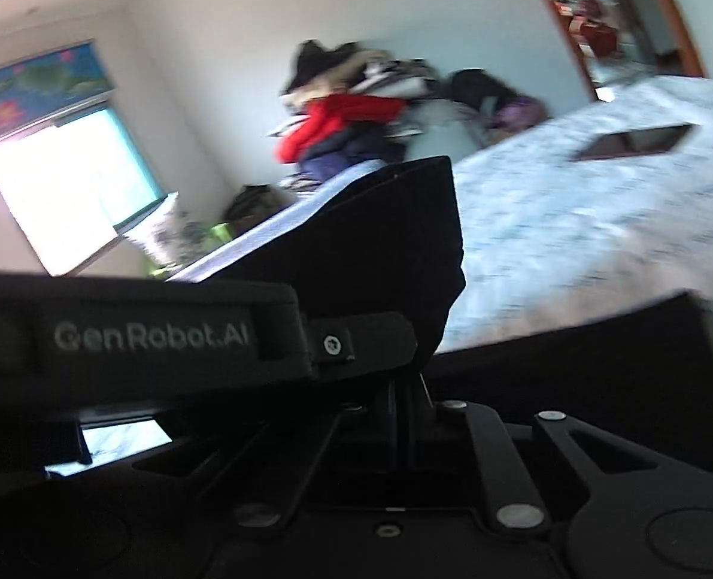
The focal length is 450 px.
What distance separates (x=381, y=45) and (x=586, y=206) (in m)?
2.320

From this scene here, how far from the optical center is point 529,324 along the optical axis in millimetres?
297

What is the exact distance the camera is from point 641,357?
0.207 m

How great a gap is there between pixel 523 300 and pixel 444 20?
2.349 m

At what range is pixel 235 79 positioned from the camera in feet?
8.840

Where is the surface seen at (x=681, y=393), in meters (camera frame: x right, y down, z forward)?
(0.158, 0.052, 0.170)

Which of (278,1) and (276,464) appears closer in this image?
(276,464)

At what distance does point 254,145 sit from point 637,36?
125.74 inches

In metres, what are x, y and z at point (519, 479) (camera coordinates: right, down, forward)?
(0.026, 0.031, 0.064)

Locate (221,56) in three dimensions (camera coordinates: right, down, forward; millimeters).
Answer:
(-950, -1584, 2639)

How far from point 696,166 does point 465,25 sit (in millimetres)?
2227

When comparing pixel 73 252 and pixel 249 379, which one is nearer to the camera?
pixel 249 379

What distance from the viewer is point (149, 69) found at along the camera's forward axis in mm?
2886

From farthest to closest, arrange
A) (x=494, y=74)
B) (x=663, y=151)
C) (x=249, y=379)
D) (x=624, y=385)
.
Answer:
(x=494, y=74) > (x=663, y=151) > (x=624, y=385) > (x=249, y=379)

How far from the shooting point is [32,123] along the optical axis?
2156 mm

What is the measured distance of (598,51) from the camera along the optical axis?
3.040m

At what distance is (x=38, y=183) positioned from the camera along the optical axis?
7.021 feet

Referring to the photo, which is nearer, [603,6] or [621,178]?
[621,178]

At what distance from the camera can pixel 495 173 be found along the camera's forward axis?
0.636 metres

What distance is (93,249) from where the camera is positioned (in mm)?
2360

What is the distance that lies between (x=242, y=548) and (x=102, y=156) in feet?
10.435

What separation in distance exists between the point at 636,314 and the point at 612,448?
205 millimetres

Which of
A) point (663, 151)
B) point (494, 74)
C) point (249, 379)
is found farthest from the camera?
point (494, 74)
